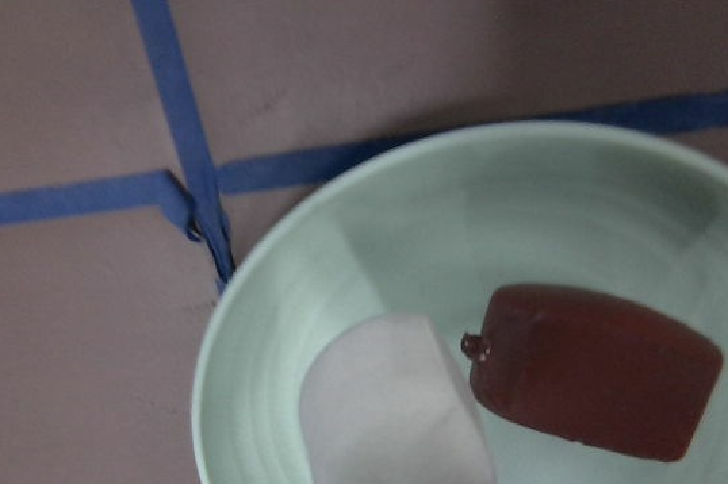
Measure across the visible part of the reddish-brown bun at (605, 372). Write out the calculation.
True span ≈ 5.7 cm
Edges: (480, 335), (706, 402)
Span in pixels = sqrt((706 - 480)^2 + (402 - 335)^2) = 236 px
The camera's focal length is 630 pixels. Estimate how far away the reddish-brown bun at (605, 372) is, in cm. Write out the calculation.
Depth = focal length * true span / span in pixels = 630 * 5.7 / 236 = 15.2 cm
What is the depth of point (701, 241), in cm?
17.3
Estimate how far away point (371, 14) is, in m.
0.17
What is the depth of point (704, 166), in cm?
14.6
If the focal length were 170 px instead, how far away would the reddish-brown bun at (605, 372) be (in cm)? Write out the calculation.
Depth = focal length * true span / span in pixels = 170 * 5.7 / 236 = 4.1 cm
